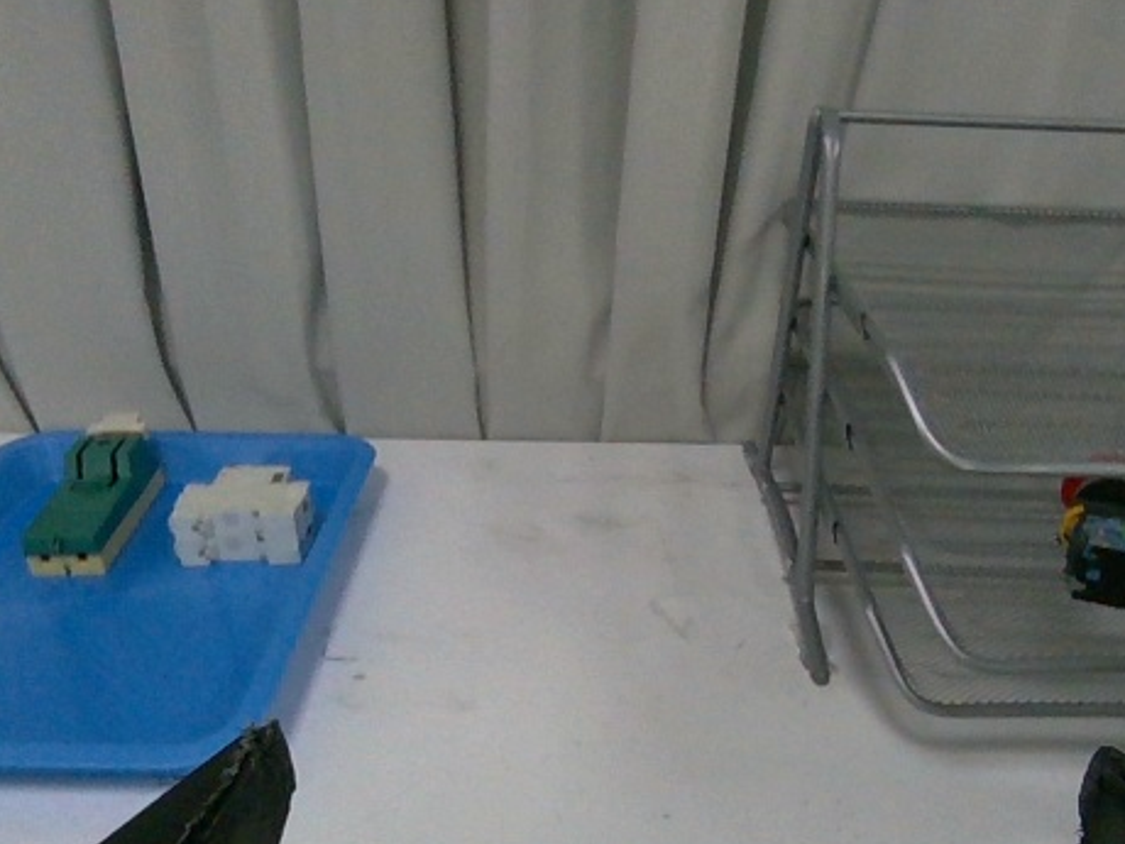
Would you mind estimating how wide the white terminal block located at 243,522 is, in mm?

about 85 millimeters

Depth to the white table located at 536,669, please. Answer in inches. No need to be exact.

about 21 inches

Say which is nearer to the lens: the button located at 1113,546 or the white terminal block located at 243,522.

the button

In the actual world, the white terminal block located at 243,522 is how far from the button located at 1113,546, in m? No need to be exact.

about 0.48 meters

